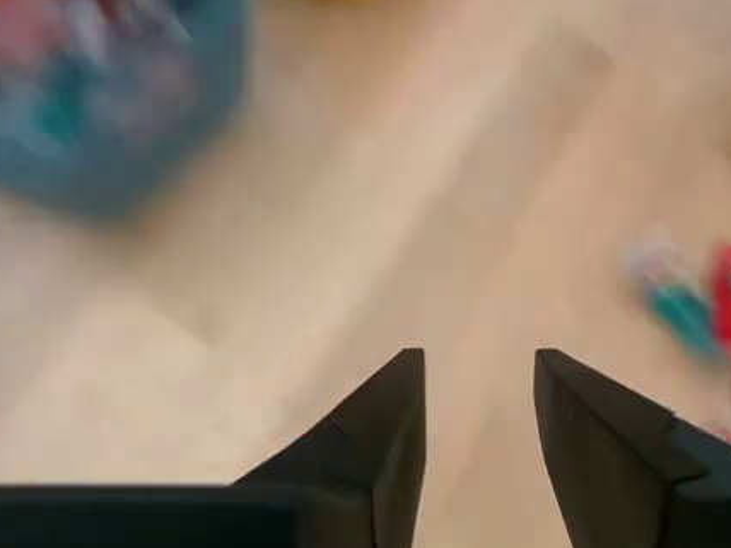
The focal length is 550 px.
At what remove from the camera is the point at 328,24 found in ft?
1.001

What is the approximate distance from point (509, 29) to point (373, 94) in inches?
3.64

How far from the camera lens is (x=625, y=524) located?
0.063 metres

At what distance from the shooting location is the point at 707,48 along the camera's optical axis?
316 millimetres

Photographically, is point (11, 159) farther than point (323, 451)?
Yes

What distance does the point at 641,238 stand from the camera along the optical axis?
277mm

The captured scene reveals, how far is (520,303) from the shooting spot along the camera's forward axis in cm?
26.4

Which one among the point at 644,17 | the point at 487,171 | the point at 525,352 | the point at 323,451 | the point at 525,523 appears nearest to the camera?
the point at 323,451

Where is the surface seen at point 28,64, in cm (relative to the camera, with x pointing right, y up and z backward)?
(-13.5, 8.5, -24.1)

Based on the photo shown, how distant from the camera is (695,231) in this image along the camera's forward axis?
0.279 meters

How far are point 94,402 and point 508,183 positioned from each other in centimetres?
21.5

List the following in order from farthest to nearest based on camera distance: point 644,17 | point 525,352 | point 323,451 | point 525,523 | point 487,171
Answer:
1. point 644,17
2. point 487,171
3. point 525,352
4. point 525,523
5. point 323,451

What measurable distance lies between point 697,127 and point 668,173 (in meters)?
0.039

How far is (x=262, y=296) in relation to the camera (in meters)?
0.259

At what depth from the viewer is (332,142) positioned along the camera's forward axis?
11.19 inches

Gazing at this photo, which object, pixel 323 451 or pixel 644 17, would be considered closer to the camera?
pixel 323 451

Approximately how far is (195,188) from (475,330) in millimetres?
149

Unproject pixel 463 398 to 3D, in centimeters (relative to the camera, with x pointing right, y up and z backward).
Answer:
(4.5, -5.7, -24.9)

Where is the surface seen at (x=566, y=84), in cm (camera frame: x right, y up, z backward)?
(11.4, 10.7, -30.2)

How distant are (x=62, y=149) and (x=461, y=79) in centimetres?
19.4

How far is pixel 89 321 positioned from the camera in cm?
25.3

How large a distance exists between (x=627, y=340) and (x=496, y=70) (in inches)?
6.39

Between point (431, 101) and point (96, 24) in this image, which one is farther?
point (431, 101)
